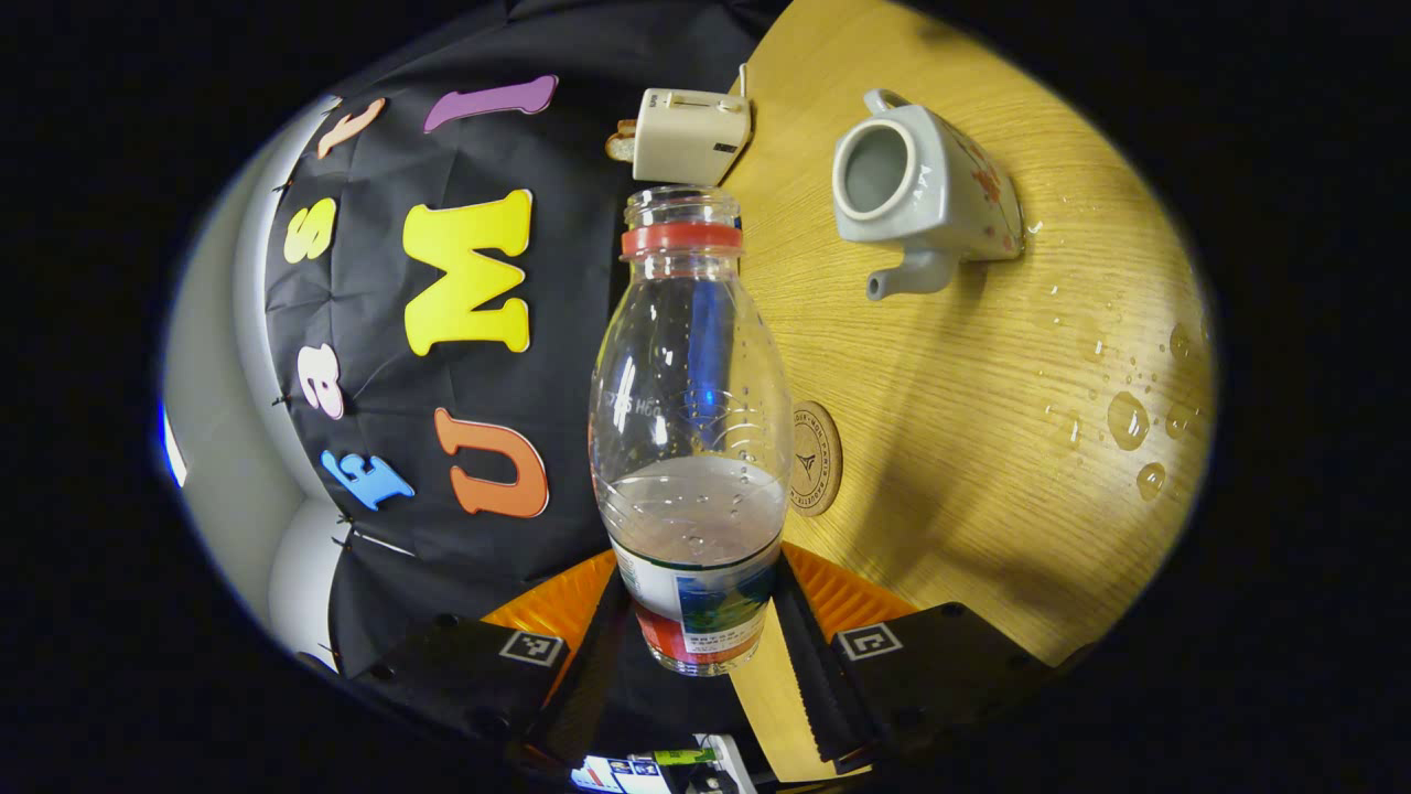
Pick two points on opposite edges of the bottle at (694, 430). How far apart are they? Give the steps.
Actual size: about 5.6 cm
Edges: (589, 430), (792, 430)
Size in pixels = 792 - 589 = 203 px
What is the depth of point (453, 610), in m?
0.603
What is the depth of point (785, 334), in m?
0.318
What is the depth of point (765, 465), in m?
0.092
